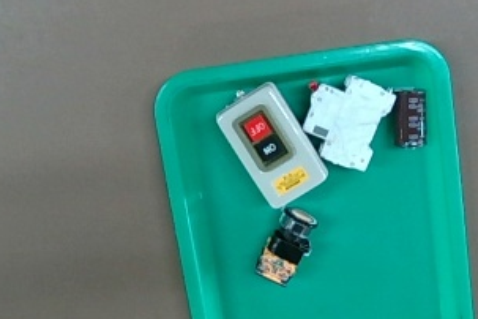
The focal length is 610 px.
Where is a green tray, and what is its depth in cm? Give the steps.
Position in the image: (374, 315)
Opposite edges: (179, 245), (462, 207)
Span in the image = √((462 − 179)² + (245 − 207)²) = 286 px
Real span ≈ 26.7 cm
Depth = focal length × real span ÷ span in the image = 610 × 26.7 ÷ 286 = 56.9 cm
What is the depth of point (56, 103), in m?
0.57
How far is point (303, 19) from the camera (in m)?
0.56
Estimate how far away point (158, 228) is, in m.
0.59
